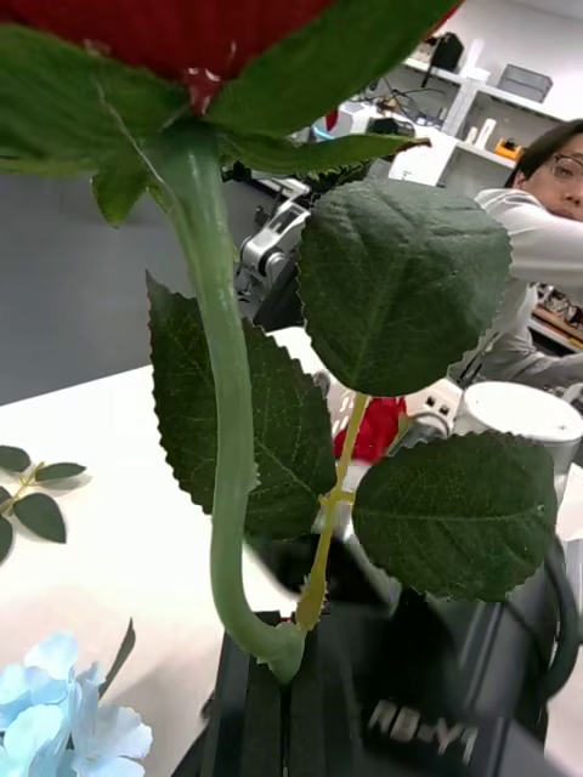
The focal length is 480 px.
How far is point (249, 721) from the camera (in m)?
0.08
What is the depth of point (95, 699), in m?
0.24
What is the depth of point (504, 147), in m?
4.80
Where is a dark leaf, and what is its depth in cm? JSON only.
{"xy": [43, 516], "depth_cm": 41.7}
